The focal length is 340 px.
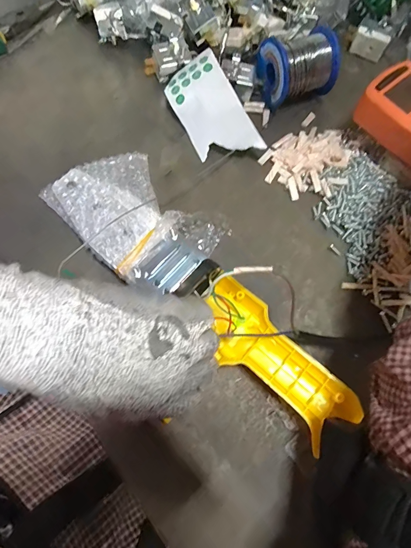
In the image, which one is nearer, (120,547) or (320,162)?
(320,162)

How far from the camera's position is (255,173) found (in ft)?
1.150

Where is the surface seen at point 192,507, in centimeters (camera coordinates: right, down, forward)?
(-1.0, 17.7, 25.7)

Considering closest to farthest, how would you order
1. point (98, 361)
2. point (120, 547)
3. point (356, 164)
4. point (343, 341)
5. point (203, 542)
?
1. point (98, 361)
2. point (203, 542)
3. point (343, 341)
4. point (356, 164)
5. point (120, 547)

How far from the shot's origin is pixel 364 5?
39.2 centimetres

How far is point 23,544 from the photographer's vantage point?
12.11 inches

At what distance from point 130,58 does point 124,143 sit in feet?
0.388

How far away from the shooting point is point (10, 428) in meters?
0.384

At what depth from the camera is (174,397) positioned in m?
0.201

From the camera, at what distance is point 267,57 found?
0.351m

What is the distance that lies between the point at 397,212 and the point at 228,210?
0.162 metres

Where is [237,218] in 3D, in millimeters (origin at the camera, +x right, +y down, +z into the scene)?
(32, -55, 336)

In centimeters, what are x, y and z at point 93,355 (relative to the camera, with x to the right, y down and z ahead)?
(-5.5, 4.0, 16.7)

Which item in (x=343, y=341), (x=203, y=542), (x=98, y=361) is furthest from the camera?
(x=343, y=341)

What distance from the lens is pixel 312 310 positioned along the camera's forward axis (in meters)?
0.312

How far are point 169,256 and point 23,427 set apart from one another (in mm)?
284

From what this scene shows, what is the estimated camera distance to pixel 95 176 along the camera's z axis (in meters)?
0.314

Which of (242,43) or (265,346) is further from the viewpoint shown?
(242,43)

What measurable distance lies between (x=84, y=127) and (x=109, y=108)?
36mm

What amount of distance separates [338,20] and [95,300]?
0.433 meters

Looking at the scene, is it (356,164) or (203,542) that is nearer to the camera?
(203,542)

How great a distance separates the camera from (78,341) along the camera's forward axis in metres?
0.162

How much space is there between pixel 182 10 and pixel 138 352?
355 mm
